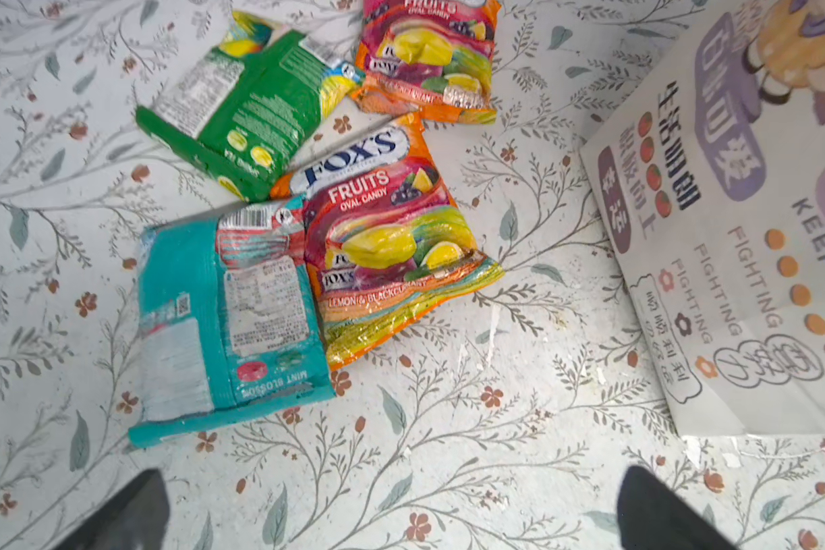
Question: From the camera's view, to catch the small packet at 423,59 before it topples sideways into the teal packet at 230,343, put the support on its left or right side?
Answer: left

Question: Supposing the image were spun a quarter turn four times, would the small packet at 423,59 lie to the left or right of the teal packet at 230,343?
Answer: right

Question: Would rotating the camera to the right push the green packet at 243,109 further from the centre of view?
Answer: yes

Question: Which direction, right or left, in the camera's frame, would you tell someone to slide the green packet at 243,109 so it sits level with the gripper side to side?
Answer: right

